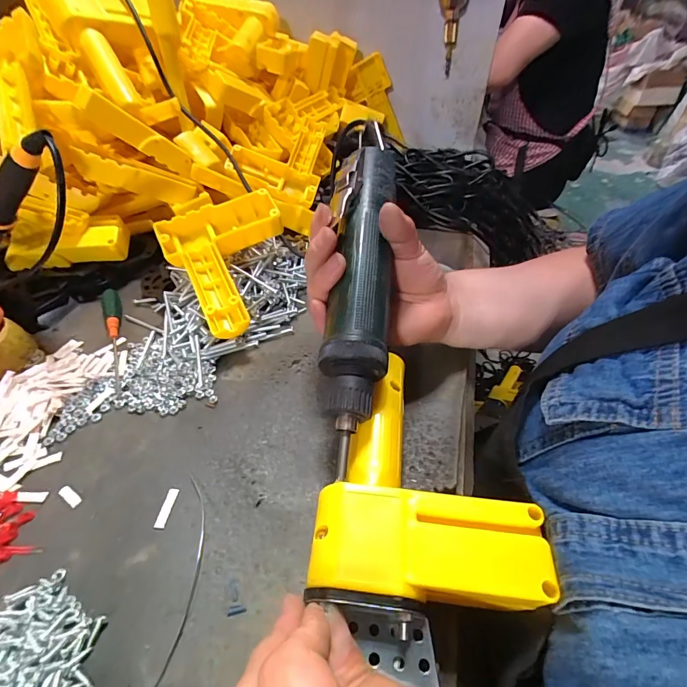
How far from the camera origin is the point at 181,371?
1.051 ft

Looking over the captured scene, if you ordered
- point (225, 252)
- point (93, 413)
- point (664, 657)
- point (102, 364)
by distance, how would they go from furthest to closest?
point (225, 252), point (102, 364), point (93, 413), point (664, 657)

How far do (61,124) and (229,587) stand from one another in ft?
1.40

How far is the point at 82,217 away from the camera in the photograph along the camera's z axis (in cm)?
39.6

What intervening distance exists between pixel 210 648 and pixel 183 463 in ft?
0.36

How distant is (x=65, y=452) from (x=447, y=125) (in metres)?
0.74

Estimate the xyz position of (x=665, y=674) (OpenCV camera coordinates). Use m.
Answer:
(0.106, 0.109, 0.126)

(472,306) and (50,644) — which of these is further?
(472,306)

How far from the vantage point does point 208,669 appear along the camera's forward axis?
187 mm

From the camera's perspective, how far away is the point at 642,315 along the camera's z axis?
202 millimetres

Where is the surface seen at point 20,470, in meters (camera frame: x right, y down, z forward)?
(-0.222, 0.088, 0.262)

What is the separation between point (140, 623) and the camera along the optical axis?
0.20 m

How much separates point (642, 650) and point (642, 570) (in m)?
0.03

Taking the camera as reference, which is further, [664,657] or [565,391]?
[565,391]

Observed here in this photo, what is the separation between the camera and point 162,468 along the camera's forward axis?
26.3 cm

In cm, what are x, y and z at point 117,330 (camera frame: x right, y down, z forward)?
(-21.2, -1.3, 35.7)

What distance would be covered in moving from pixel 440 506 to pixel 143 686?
0.545ft

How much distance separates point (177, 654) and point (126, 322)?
11.33 inches

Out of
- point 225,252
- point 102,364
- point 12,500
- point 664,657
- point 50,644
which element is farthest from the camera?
point 225,252

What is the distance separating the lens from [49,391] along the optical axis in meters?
0.30

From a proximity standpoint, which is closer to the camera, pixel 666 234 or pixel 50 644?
pixel 50 644

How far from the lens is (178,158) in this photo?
0.43m

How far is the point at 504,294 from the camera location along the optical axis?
1.033ft
